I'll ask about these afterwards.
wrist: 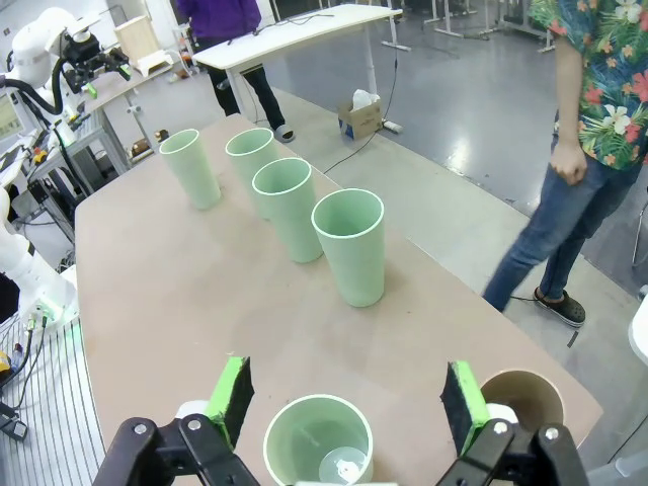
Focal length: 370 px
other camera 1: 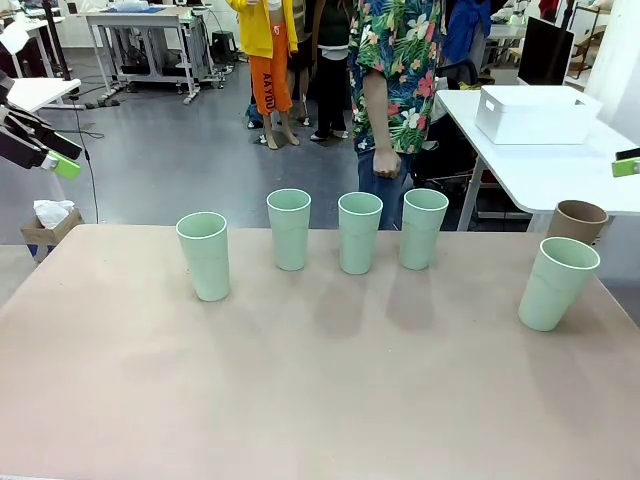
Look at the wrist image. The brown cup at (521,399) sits 0.3 m from the camera.
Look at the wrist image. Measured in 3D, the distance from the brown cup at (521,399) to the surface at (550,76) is 3.9 m.
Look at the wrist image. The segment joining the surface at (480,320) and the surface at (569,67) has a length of 0.6 m.
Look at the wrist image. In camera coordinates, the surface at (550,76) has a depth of 2.9 m.
